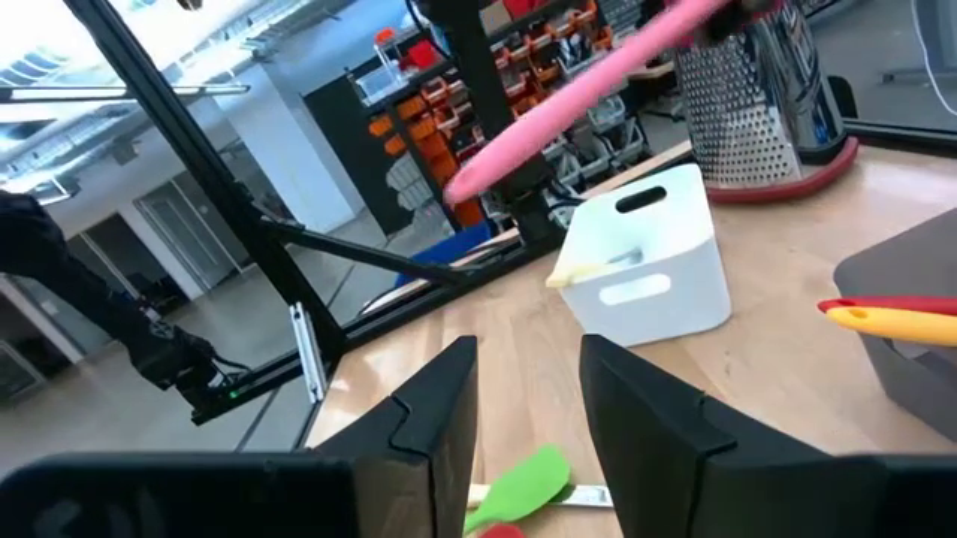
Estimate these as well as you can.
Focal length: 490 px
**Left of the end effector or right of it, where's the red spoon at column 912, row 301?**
That's right.

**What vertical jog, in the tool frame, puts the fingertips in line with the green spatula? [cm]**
Should be 20.9 cm down.

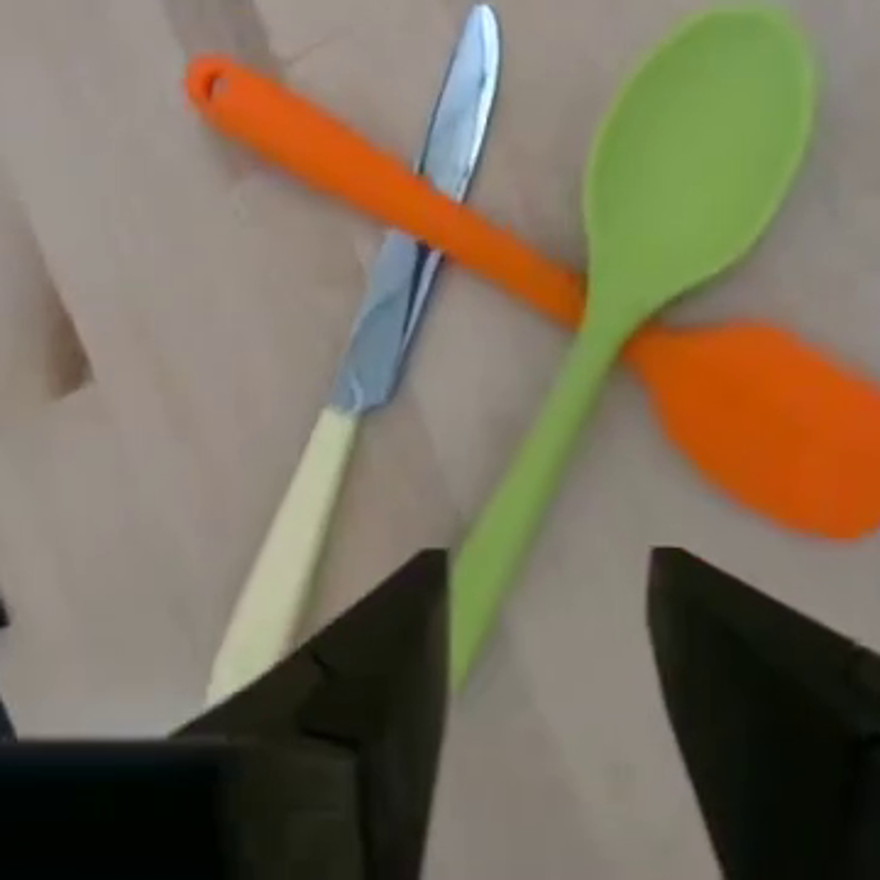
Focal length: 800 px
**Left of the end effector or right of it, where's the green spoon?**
That's right.

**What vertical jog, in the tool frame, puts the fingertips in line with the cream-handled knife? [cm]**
Should be 7.9 cm down.

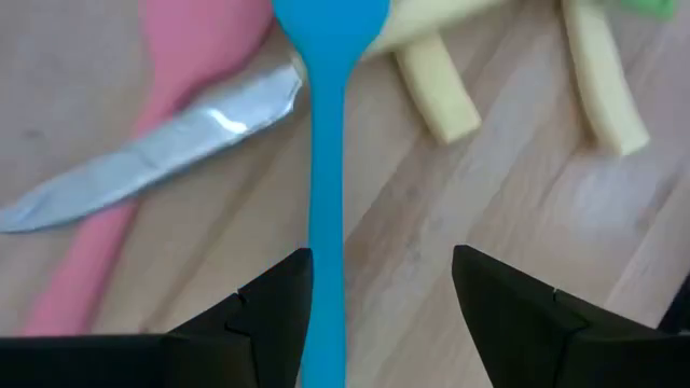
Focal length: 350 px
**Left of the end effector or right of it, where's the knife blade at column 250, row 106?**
That's left.

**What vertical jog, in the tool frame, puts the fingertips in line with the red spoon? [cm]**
Should be 6.7 cm up.

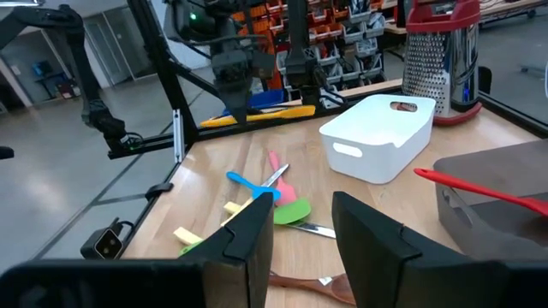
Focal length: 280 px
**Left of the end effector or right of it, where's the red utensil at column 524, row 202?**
That's right.

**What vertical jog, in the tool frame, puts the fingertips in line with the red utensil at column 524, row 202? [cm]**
Should be 9.9 cm down.

